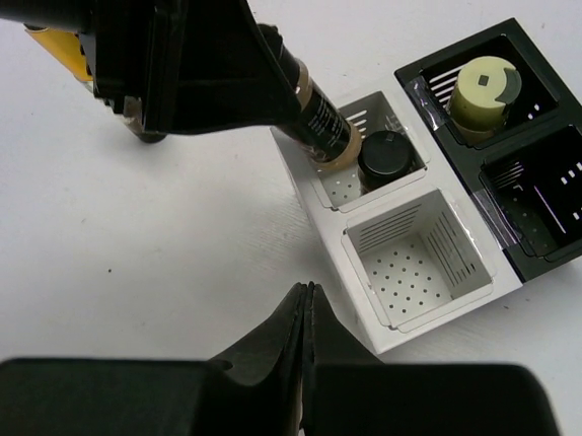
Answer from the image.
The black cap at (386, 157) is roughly 4.2 cm across.
